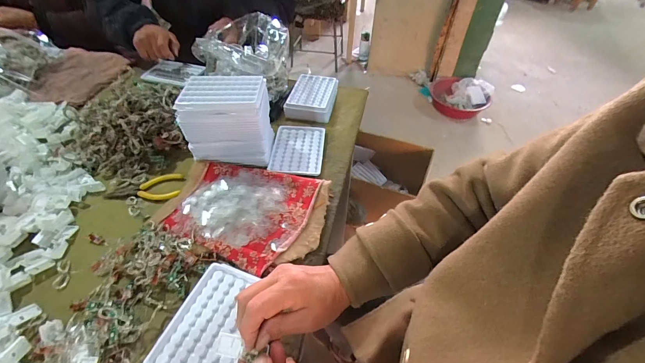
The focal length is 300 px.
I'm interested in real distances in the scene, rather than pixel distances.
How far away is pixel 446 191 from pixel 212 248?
0.316 metres

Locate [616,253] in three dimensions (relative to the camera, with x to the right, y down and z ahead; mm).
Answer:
(131, 32, 133)

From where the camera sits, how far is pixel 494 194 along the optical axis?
308 millimetres

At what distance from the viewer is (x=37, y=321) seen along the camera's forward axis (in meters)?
0.359

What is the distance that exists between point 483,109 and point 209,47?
1.610m

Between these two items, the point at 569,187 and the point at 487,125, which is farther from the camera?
the point at 487,125

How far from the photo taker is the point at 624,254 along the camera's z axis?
5.14 inches

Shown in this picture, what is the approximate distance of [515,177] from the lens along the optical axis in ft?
0.943

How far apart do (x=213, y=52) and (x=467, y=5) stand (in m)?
1.530

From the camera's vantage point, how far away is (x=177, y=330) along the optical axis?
33.9 centimetres

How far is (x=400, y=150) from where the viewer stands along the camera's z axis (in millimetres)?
1281

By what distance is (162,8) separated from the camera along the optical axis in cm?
91.3

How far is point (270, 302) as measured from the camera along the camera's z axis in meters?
0.272

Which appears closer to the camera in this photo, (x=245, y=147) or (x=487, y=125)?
(x=245, y=147)

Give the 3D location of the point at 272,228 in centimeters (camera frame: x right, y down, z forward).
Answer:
(-7.4, 7.0, 43.8)

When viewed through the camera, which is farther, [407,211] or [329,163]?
[329,163]

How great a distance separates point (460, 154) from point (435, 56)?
1.984 ft

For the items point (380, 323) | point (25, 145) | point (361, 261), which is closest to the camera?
point (361, 261)

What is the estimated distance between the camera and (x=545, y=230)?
0.205 meters

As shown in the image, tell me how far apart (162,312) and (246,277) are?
0.107 metres

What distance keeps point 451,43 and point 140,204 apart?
1.784 meters

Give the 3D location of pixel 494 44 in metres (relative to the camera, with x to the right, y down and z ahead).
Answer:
(1.227, -0.976, 2.119)

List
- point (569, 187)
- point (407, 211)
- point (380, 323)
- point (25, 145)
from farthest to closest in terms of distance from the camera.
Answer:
point (25, 145) → point (380, 323) → point (407, 211) → point (569, 187)
